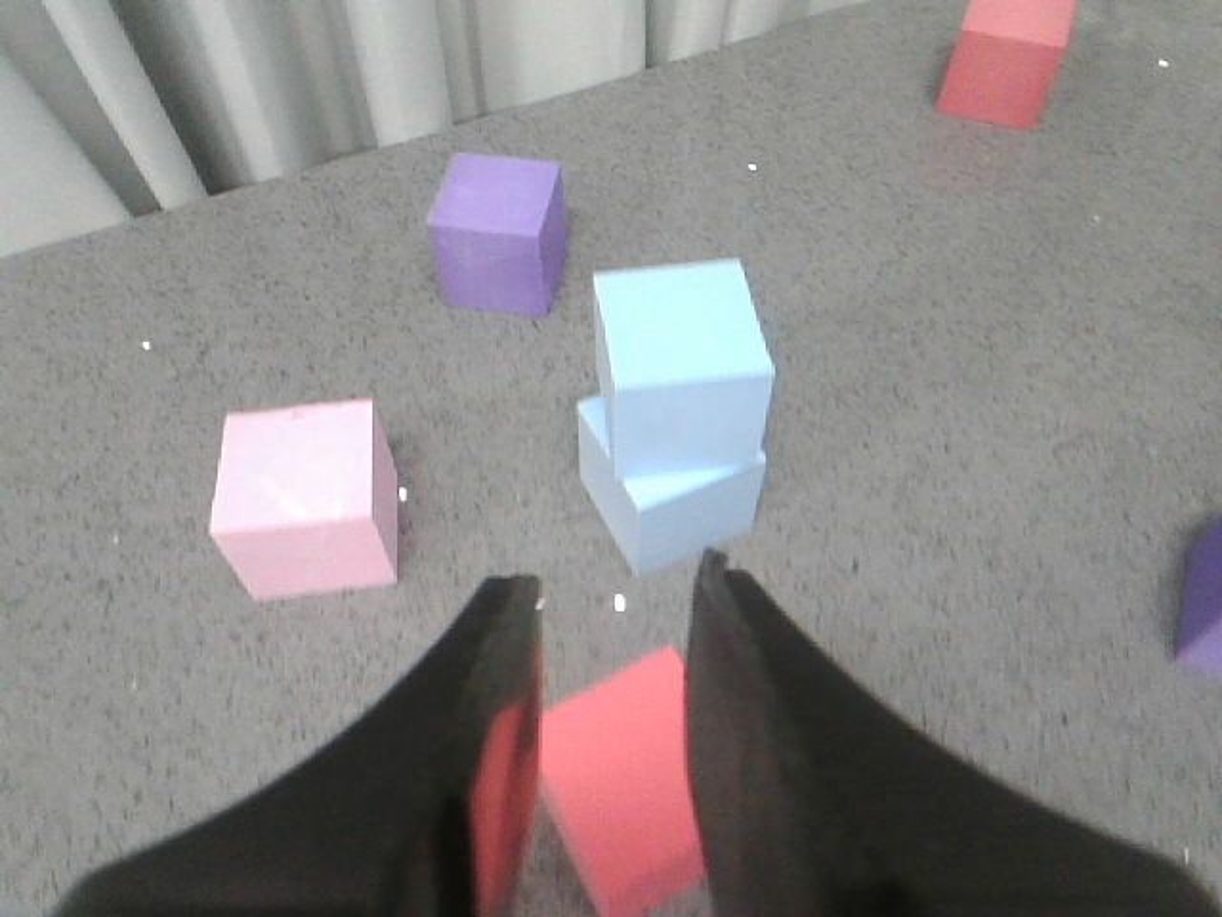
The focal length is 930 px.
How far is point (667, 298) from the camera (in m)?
0.356
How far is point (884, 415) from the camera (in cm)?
47.2
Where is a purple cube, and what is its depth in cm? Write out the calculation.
Pixel: (499, 220)
Endpoints: (489, 308), (505, 158)
Size in pixels = sqrt((505 - 489)^2 + (308 - 158)^2) = 151 px
Physical size ≈ 8.0 cm
Distance = focal length * physical size / size in pixels = 930 * 8.0 / 151 = 49.3 cm
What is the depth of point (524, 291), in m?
0.501
